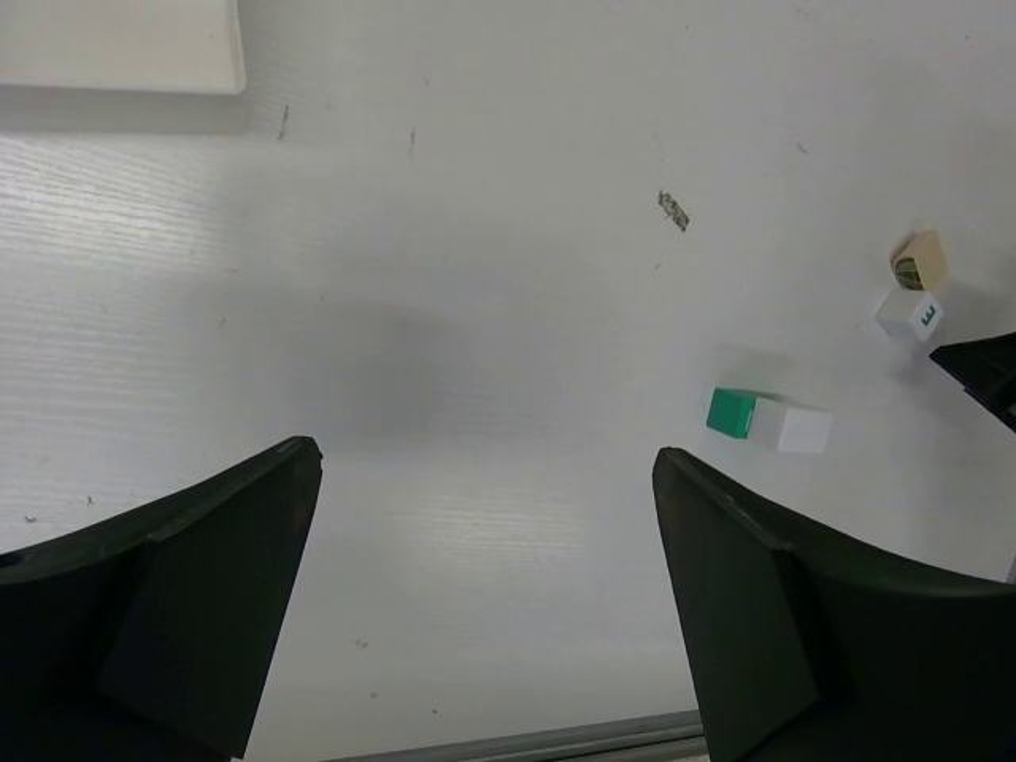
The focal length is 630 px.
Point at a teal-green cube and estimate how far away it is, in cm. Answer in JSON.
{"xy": [732, 408], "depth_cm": 43.6}
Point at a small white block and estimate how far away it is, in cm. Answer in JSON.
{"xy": [908, 313], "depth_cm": 49.1}
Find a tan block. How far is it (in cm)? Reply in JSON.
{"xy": [918, 265], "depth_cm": 47.6}
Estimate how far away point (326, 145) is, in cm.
31.2
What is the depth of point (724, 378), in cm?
45.2
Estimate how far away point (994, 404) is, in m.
0.44
